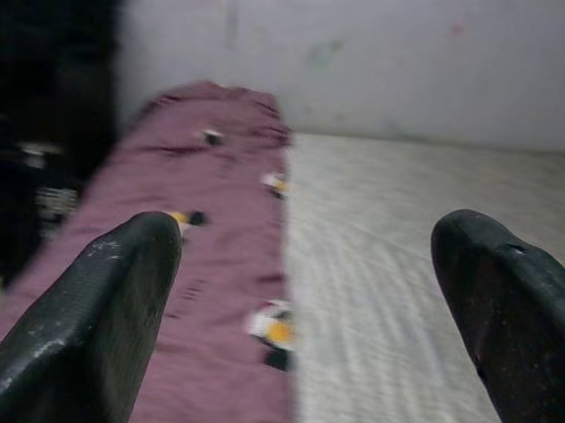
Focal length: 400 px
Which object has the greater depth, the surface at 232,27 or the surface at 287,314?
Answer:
surface at 232,27
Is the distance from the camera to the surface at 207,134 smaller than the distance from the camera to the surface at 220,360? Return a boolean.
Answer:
False
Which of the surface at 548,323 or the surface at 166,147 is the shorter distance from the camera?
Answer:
surface at 548,323
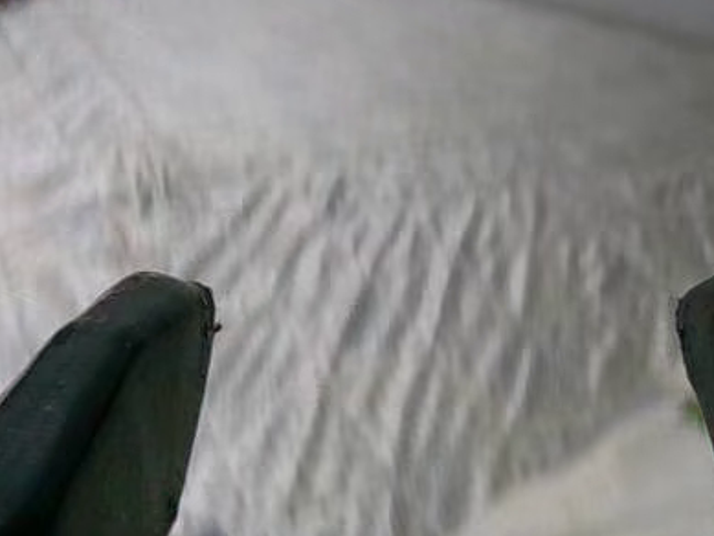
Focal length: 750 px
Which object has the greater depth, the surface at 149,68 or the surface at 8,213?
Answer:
surface at 149,68
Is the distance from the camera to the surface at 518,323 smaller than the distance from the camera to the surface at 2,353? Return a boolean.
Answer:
False
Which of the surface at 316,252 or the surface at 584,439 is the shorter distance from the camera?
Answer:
surface at 584,439
